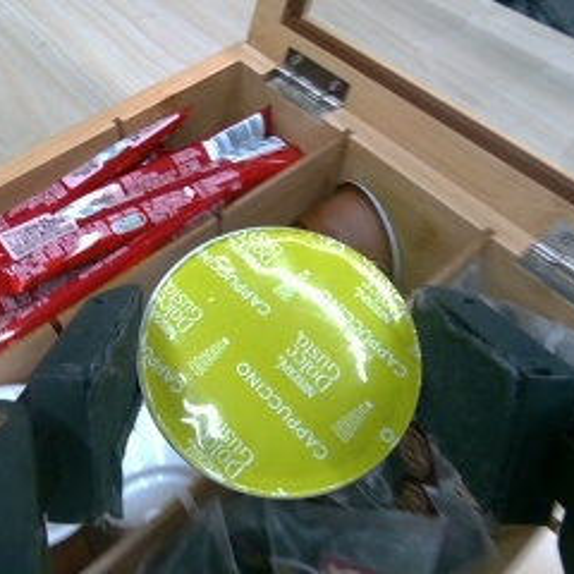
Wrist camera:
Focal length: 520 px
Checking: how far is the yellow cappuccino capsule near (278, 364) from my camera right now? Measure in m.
0.084
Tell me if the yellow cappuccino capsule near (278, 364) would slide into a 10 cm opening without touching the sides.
Yes
